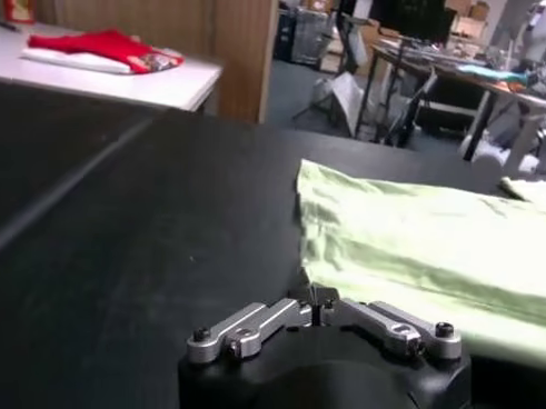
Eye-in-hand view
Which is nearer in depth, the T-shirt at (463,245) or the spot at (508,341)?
The spot at (508,341).
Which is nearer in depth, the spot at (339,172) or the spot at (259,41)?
The spot at (339,172).
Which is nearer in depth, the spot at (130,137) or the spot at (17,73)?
The spot at (130,137).
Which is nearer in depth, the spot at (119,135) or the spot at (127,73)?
The spot at (119,135).
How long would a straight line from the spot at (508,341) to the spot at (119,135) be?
47.8 cm.
